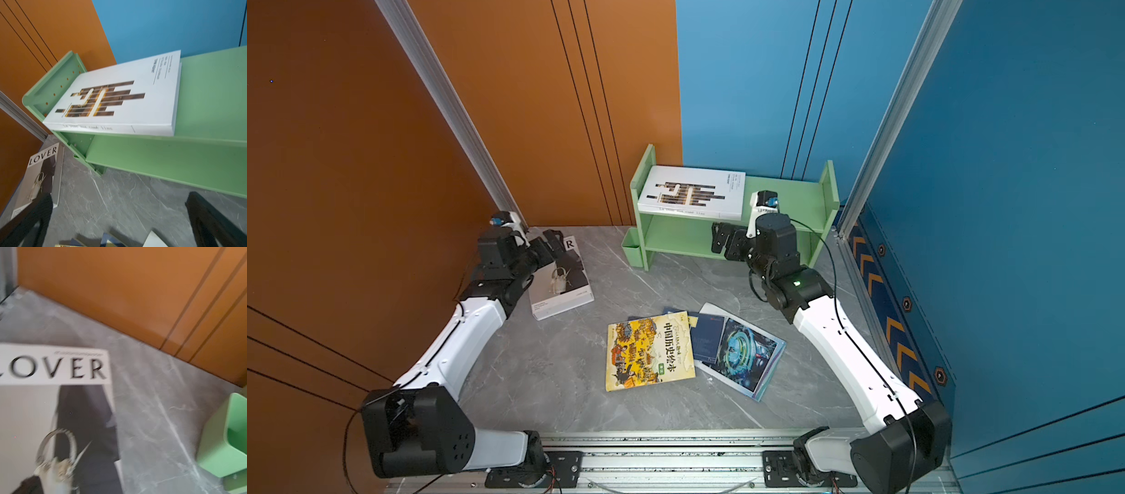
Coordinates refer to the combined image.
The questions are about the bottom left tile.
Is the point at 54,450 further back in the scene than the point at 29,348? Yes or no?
No.
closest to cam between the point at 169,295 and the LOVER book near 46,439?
The LOVER book near 46,439.
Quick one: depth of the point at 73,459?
30.6 cm.
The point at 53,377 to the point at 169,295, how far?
23.6 cm.
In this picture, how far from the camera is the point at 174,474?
37.1 cm.
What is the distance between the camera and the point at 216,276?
36.5 cm.
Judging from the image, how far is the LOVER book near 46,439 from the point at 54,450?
1.6 cm.
